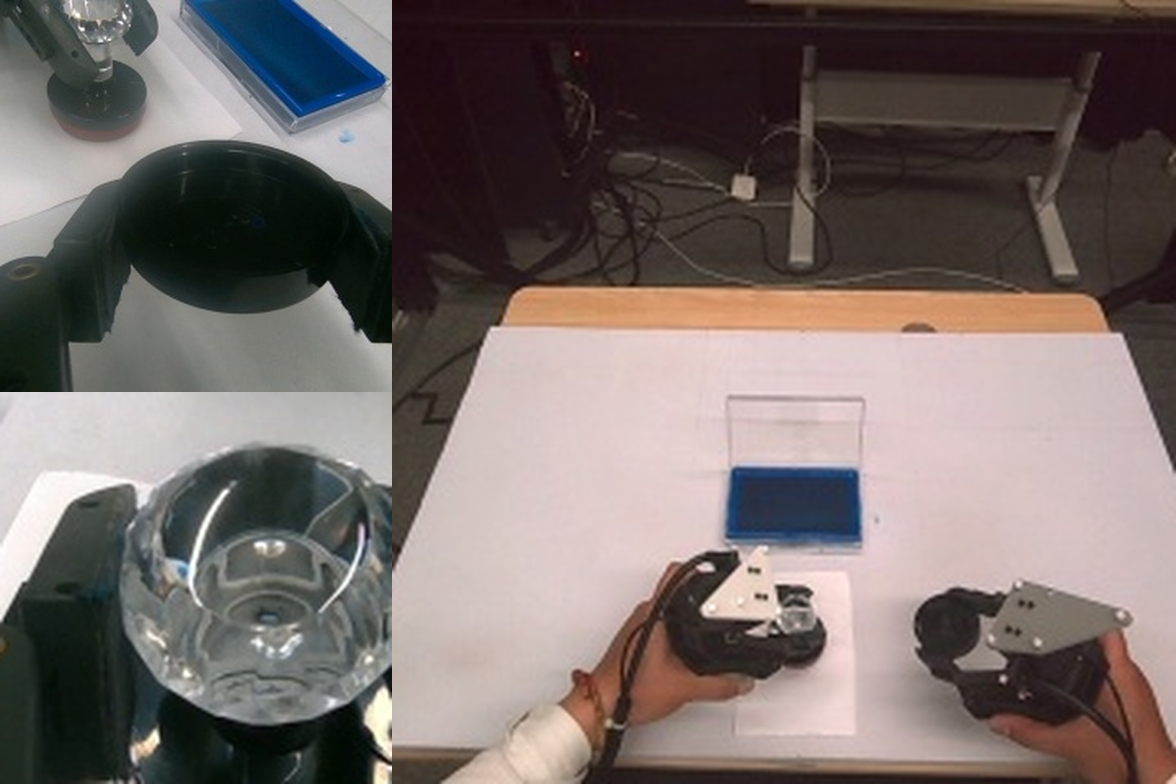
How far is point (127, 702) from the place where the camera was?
0.292ft

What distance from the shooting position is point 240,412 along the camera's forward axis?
0.17 metres

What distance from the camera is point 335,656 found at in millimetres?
82

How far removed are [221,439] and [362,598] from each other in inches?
3.71

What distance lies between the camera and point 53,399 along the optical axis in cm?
17.8

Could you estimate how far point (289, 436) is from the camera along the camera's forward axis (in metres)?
0.17

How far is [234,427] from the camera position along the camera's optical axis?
0.555ft

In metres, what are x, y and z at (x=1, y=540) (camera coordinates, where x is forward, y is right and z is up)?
(0.156, -0.045, 0.011)

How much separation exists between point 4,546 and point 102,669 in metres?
0.08

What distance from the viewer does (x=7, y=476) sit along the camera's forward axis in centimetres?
16.6

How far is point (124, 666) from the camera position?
0.289 ft

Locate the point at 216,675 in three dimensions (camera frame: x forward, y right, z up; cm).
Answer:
(8.3, 0.3, -1.1)

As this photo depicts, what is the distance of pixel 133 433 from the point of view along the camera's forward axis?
17.0 centimetres

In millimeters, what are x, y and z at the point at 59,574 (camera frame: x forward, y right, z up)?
(84, -17, 2)

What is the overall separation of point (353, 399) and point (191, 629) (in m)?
0.11
